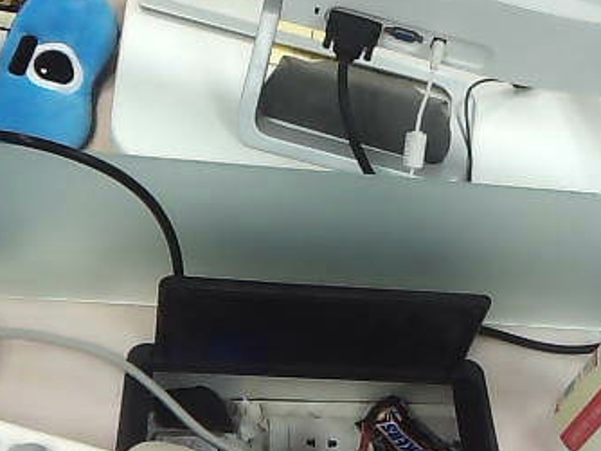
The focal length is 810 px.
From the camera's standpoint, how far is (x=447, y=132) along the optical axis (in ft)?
2.275

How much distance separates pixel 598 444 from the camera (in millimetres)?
546

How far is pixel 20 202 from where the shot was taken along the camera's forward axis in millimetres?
532

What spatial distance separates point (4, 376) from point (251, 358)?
0.555ft

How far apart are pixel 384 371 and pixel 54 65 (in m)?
0.390

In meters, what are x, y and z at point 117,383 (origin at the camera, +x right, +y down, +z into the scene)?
(-0.128, 0.110, 0.582)

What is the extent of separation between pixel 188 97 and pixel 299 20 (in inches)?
4.94

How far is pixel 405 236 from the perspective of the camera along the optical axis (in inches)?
22.15

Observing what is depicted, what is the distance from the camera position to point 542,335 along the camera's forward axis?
656 mm

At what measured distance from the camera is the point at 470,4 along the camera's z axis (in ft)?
1.906

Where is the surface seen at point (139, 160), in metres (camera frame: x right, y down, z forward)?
(-0.098, -0.040, 0.497)

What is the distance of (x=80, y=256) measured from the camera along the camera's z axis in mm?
580

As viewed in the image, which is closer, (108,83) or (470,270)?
(470,270)

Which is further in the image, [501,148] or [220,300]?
[501,148]

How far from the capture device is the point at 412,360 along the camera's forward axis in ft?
1.998

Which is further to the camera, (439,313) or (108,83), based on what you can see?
(108,83)

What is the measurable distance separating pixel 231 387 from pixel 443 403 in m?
0.159

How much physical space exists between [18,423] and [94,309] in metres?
0.097

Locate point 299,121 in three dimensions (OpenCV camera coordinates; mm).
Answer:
(-1, -86, 670)

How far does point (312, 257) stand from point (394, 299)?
6.7cm

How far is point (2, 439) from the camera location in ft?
1.622
